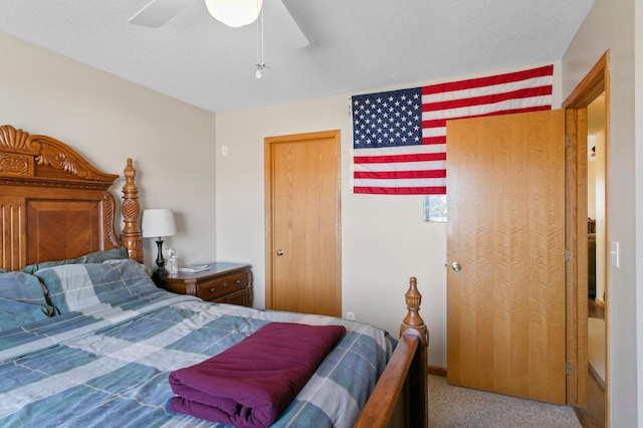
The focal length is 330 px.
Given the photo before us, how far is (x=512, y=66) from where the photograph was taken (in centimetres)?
260

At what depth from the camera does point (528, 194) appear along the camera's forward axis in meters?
2.39

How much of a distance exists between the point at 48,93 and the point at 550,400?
414 cm

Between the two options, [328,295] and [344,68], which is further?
[328,295]

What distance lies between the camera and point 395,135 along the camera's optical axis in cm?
297

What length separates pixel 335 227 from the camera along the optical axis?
3281 millimetres

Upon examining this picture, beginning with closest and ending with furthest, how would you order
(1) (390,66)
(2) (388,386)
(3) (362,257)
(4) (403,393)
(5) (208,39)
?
(2) (388,386) → (4) (403,393) → (5) (208,39) → (1) (390,66) → (3) (362,257)

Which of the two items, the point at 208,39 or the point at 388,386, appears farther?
the point at 208,39

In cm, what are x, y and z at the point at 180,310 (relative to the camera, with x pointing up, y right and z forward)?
(-60, -87, 206)

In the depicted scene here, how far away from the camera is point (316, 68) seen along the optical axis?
2.63 meters

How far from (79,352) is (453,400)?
2355mm

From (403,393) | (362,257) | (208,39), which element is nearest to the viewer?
(403,393)

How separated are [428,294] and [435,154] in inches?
47.6

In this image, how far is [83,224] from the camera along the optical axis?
250 cm

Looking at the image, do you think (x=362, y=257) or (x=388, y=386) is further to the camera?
(x=362, y=257)

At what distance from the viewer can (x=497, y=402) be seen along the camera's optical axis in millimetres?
2391

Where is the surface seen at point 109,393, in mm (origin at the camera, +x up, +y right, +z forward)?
(-616, -730, 1146)

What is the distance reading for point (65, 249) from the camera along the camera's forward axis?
2.38 metres

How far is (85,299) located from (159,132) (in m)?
1.73

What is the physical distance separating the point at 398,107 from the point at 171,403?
271cm

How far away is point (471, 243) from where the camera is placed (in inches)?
100.0

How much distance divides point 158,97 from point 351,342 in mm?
2884

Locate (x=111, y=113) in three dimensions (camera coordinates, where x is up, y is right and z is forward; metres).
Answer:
(0.83, -1.73, 2.75)
